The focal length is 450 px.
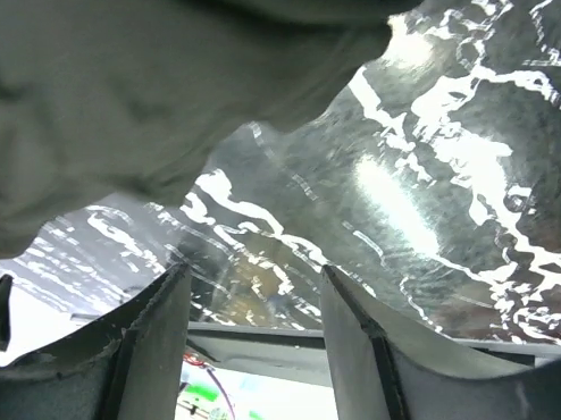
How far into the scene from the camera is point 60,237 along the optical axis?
452mm

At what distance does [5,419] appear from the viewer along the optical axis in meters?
0.047

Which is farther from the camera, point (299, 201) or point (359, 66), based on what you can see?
point (299, 201)

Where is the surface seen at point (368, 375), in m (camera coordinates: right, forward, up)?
(0.017, 0.088, -0.033)

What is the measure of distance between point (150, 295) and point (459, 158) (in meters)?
0.135

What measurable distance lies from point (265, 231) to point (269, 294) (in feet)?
0.360

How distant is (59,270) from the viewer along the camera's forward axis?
0.570 meters

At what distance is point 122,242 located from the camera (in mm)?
400

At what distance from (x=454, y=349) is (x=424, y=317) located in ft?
0.824

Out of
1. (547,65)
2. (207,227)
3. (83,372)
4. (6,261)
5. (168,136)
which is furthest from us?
(6,261)

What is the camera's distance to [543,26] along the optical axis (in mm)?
132

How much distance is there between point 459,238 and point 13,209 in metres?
0.316

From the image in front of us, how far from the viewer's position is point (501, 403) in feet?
0.153

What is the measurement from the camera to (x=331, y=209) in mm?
245

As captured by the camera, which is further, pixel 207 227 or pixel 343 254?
pixel 207 227

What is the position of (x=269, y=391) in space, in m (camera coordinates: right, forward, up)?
(-0.019, 0.748, -0.307)

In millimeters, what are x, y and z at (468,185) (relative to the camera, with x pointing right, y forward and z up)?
(80, 195, 10)

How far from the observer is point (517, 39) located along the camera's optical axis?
0.451 feet

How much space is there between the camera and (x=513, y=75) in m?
0.147

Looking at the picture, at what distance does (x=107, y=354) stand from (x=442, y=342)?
0.202ft

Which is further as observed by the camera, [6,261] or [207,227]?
[6,261]

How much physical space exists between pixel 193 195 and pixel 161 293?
17.5 centimetres

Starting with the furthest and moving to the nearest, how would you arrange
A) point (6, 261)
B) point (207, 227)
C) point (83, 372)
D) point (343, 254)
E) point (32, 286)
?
point (32, 286)
point (6, 261)
point (207, 227)
point (343, 254)
point (83, 372)
